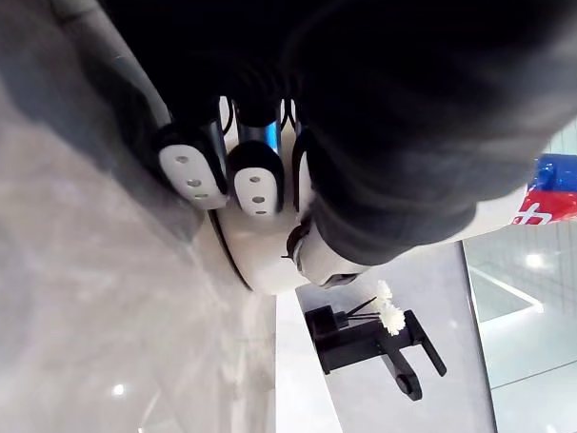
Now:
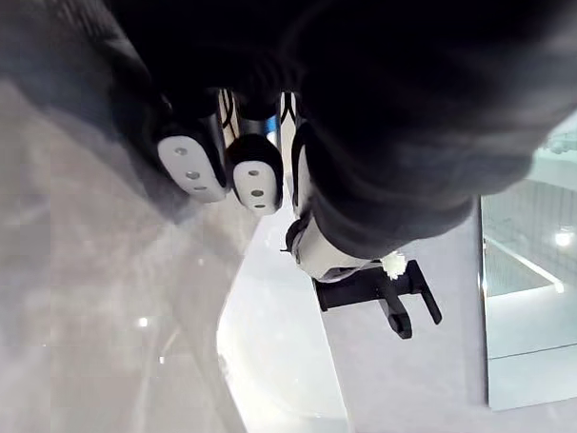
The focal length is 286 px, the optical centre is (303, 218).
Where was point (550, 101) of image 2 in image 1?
on the gripper
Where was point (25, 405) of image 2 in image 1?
out of view
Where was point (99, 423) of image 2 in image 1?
out of view
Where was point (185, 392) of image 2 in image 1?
out of view
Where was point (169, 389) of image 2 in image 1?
out of view
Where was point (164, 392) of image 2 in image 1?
out of view
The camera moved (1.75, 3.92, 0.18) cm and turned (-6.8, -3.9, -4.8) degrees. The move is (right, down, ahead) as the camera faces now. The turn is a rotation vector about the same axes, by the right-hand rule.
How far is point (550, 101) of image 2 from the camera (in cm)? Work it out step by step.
Same point in image 1: it moves with the camera, so can't triangulate
Estimated depth ≈ 4.5 cm
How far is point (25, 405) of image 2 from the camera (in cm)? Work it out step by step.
Same point in image 1: out of view, so can't triangulate
Estimated depth ≈ 5.2 cm
